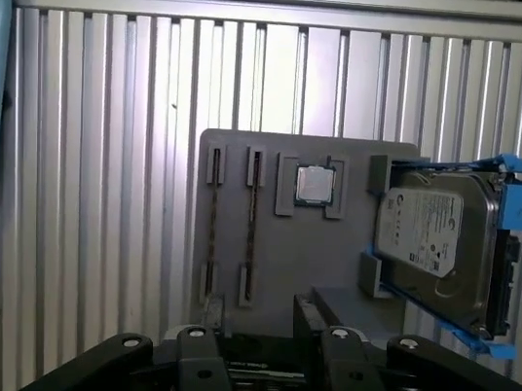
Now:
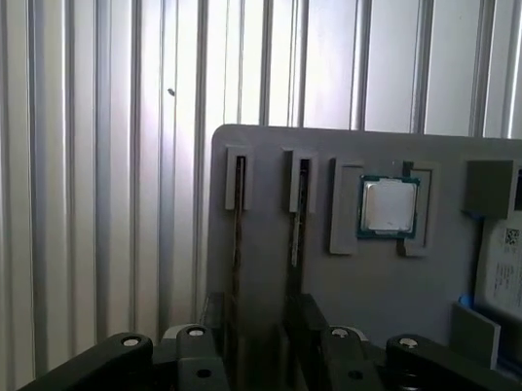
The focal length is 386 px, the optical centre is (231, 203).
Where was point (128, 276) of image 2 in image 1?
[142, 228]
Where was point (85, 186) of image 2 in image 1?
[115, 167]
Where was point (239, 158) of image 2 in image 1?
[215, 150]
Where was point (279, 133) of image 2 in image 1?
[244, 135]
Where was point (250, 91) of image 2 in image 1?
[226, 107]
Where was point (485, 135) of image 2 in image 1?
[384, 139]
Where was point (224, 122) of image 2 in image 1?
[208, 127]
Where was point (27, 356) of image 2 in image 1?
[72, 281]
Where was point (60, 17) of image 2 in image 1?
[102, 55]
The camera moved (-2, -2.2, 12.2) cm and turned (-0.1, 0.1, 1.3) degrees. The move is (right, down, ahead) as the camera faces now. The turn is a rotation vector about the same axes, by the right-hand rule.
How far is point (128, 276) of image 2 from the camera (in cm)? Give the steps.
Same point in image 1: (142, 228)
Lens distortion: small
Corrected for the turn = (142, 228) rotated by (0.1, -0.1, -1.3) degrees = (142, 229)
Disparity in y = 229 - 276 = -47 px
Pixels from centre = 229 - 203 = 26 px
Depth = (focal length · move down - pixels from centre · move ahead) / disparity = (386 · (-2.2) - 26 · 12.2) / (-47) = (-849.2 - 317.2) / (-47) = -1166.4 / (-47) = 24.8 cm
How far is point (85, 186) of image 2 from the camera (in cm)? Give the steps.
Same point in image 1: (115, 167)
Lens distortion: small
Corrected for the turn = (115, 167) rotated by (0.1, -0.1, -1.3) degrees = (113, 169)
Disparity in x = 113 - 85 = 28 px
Pixels from centre = 113 - 231 = -118 px
Depth = (focal length · move right - pixels from centre · move ahead) / disparity = (386 · (-2) - (-118) · 12.2) / 28 = (-772 - (-1439.6)) / 28 = 667.6 / 28 = 23.8 cm
